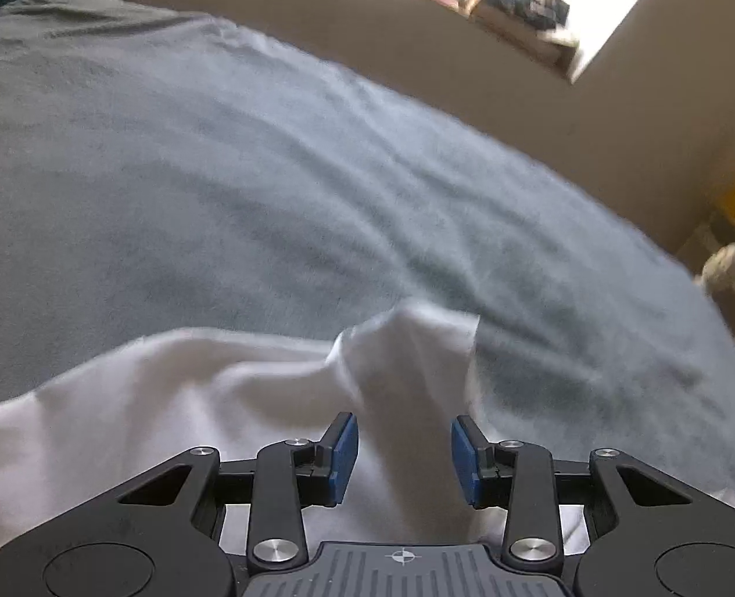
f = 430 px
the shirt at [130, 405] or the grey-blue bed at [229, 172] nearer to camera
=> The shirt
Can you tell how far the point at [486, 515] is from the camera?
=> About 5.7 inches
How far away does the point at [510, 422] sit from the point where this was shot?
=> About 9.7 inches
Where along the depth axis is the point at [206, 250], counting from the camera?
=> About 9.2 inches
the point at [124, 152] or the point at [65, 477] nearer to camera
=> The point at [65, 477]
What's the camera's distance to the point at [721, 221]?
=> About 45.3 inches
